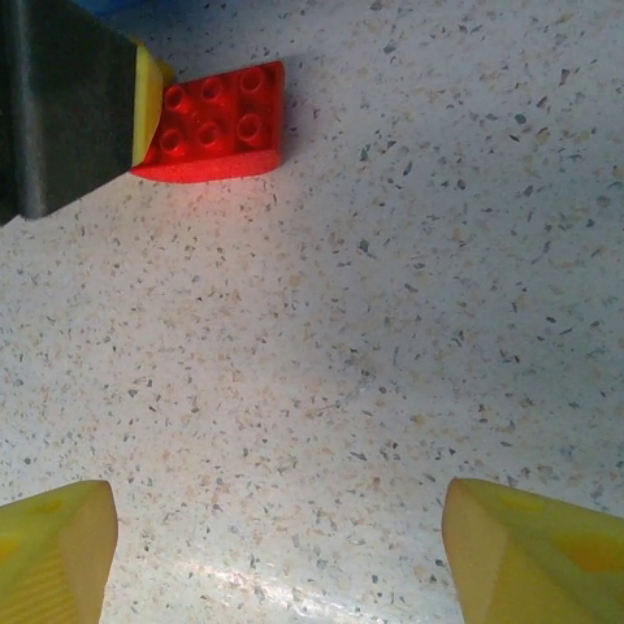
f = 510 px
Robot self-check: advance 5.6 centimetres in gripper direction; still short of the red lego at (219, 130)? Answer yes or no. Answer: Yes
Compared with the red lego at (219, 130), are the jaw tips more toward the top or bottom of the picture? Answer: Bottom
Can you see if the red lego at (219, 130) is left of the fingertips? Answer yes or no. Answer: Yes
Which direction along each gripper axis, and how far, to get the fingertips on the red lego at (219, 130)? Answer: Left by 2.0 centimetres, up by 5.3 centimetres and forward by 11.5 centimetres
